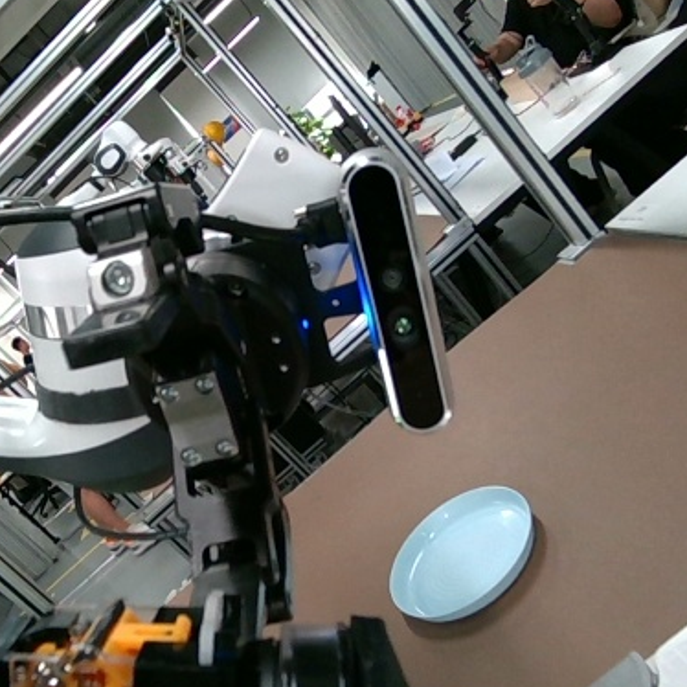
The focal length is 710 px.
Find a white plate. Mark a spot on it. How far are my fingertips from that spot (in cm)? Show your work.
Where the fingertips would meet: at (196, 649), depth ≈ 16.4 cm
White plate: at (465, 553), depth ≈ 79.1 cm
Ahead = object depth − fingertip depth = 79.1 − 16.4 = 62.7 cm
Right of the fingertips ≈ 25.9 cm
Down from the fingertips ≈ 12.2 cm
Straight-line distance = √(ahead² + right² + down²) = √(62.7² + 25.9² + 12.2²) = 68.9 cm
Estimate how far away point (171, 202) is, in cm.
24.9
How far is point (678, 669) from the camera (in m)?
0.34
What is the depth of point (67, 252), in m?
0.32
